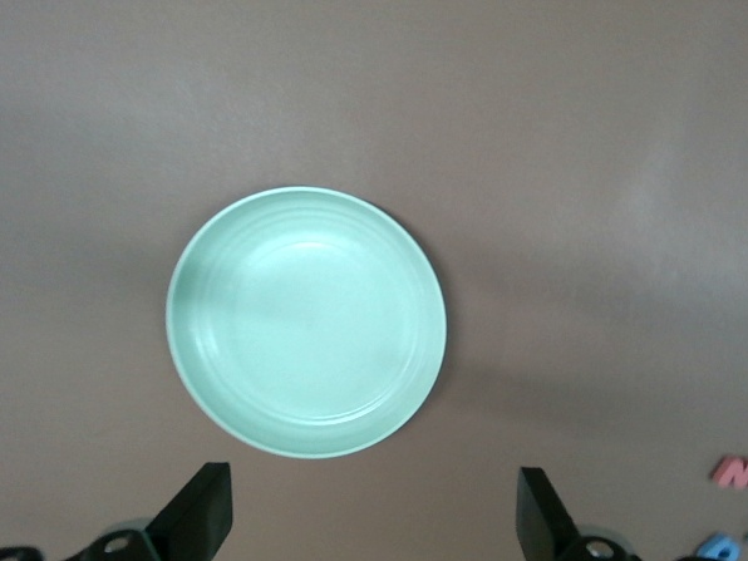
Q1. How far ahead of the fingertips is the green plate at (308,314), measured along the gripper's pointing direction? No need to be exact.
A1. 0.21 m or so.

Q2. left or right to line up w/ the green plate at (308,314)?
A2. Should be left.

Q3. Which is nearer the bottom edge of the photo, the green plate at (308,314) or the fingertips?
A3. The fingertips are closer to the bottom edge than the green plate at (308,314).

